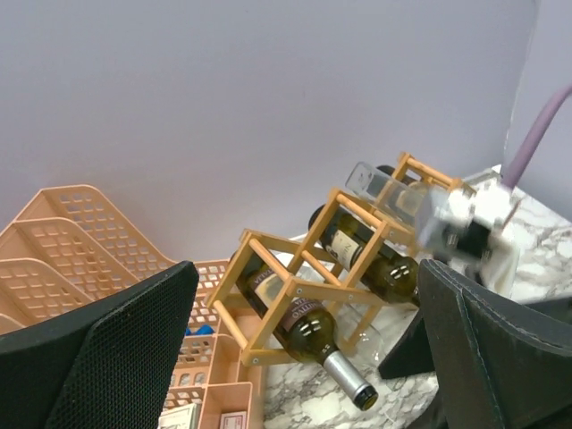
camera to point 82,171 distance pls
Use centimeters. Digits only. 65.1
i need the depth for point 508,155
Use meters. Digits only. 0.953
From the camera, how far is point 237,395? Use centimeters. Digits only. 54.5
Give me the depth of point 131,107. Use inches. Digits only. 24.5
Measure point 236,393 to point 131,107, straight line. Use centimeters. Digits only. 45.3
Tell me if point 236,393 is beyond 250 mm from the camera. yes
